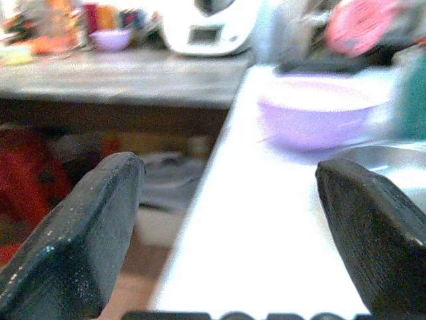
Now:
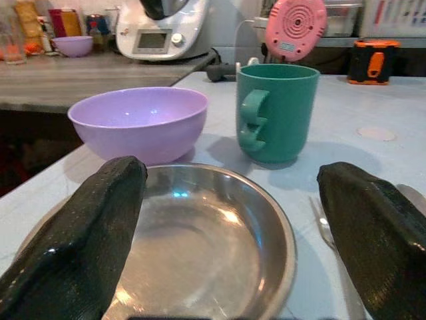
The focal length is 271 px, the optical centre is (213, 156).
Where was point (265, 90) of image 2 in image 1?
out of view
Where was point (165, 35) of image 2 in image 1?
[215, 31]
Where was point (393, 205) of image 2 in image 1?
on the gripper
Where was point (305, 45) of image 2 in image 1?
[368, 42]
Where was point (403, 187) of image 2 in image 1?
out of view
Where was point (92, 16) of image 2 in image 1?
[125, 12]
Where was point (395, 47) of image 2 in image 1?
out of view
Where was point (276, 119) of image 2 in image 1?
out of view
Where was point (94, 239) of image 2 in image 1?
on the gripper
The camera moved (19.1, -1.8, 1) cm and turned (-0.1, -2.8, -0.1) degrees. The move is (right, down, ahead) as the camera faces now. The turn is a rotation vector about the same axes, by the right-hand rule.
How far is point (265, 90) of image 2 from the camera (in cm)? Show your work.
Same point in image 1: out of view, so can't triangulate
Depth by eye ≈ 24.0 cm
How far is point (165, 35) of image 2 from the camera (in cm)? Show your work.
Same point in image 1: (215, 31)
Lens distortion: small
Corrected for the turn = (215, 31) rotated by (0.1, 2.8, 0.1) degrees = (228, 30)
Parallax in x = 228 − 165 = 63 px
Pixels from centre = 228 − 213 = 15 px
Depth = (focal length × move right − pixels from centre × move ahead) / parallax = (271 × 19.1 − 15 × 1) / 63 = (5176.1 − 15) / 63 = 5161.1 / 63 = 81.9 cm
